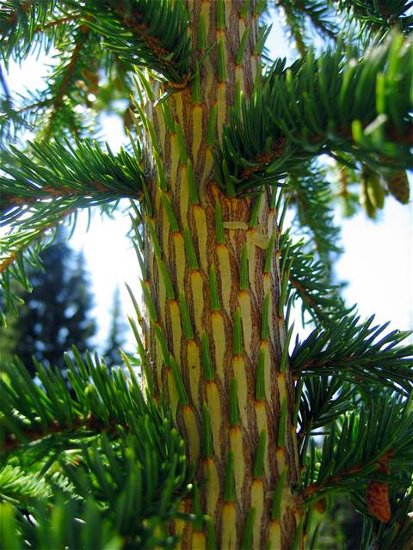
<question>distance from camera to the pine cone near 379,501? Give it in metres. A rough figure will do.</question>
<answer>0.51 metres</answer>
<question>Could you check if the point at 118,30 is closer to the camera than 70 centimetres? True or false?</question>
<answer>True</answer>
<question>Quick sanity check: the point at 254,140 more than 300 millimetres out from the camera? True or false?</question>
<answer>True</answer>
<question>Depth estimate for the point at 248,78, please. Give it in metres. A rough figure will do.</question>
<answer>0.58 metres</answer>
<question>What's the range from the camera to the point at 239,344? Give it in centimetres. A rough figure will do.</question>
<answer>52 centimetres</answer>
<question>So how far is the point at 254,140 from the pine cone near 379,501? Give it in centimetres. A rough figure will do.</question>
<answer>22 centimetres</answer>
